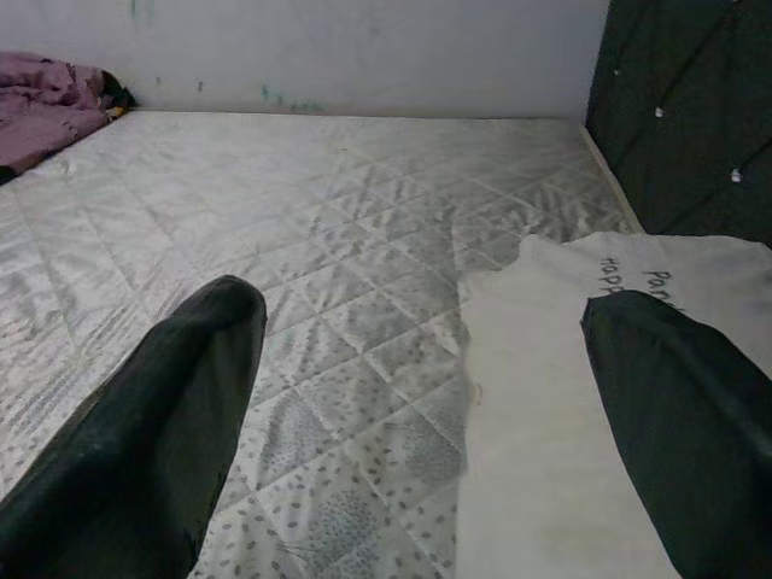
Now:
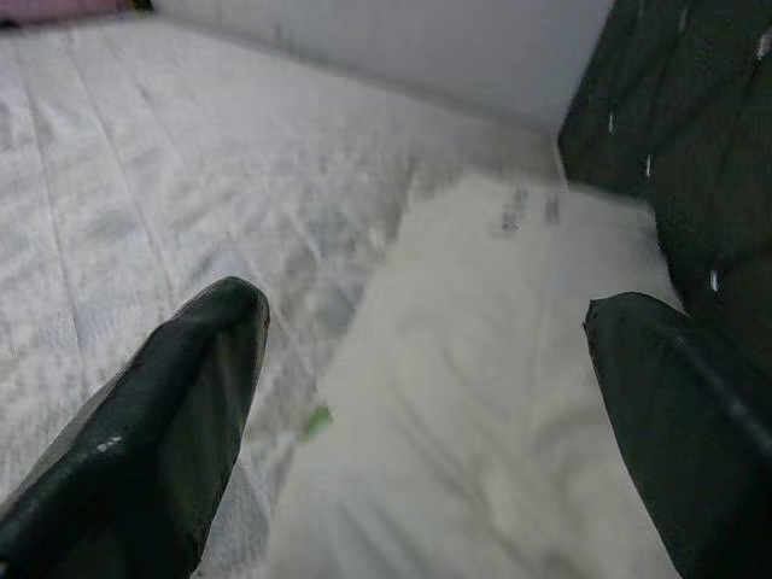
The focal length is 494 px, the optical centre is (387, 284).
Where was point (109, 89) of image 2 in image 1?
[116, 218]
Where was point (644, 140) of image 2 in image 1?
[722, 140]
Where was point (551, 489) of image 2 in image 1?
out of view
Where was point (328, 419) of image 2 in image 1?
out of view
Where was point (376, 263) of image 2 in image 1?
[450, 363]
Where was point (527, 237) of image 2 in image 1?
hidden
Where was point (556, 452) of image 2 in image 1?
out of view
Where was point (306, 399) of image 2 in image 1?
out of view
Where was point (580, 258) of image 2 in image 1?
hidden
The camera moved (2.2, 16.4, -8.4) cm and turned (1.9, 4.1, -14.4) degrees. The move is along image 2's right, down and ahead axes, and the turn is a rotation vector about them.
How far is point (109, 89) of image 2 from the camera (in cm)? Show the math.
Match in image 1: (116, 218)
Lens distortion: small
Corrected for the turn = (116, 218) rotated by (-1.9, -4.1, 14.4) degrees = (95, 160)
Shift in y = 160 - 89 = 71 px
Pixels from centre = 160 - 284 = -124 px
Depth = (focal length * move down - pixels from centre * move ahead) / shift = (494 * 16.4 - (-124) * (-8.4)) / 71 = (8101.6 - 1041.6) / 71 = 7060 / 71 = 99.4 cm
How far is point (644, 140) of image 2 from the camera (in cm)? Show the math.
Match in image 1: (722, 140)
Lens distortion: small
Corrected for the turn = (722, 140) rotated by (-1.9, -4.1, 14.4) degrees = (693, 242)
Shift in y = 242 - 140 = 102 px
Pixels from centre = 242 - 284 = -42 px
Depth = (focal length * move down - pixels from centre * move ahead) / shift = (494 * 16.4 - (-42) * (-8.4)) / 102 = (8101.6 - 352.8) / 102 = 7748.8 / 102 = 76.0 cm
